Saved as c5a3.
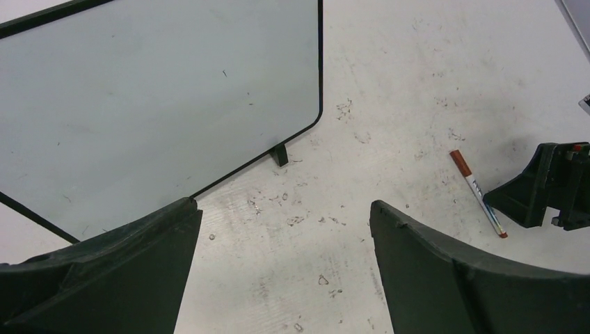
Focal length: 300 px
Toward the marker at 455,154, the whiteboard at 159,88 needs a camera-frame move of 13.5 inches to the right, 1.6 inches down and 8.2 inches forward.
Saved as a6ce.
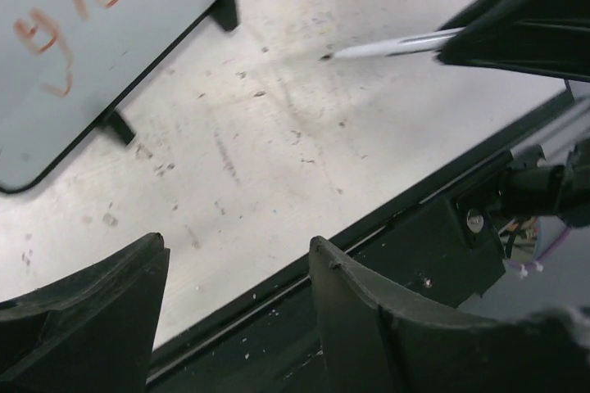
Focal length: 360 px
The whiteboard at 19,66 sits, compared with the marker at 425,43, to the left in the photo.
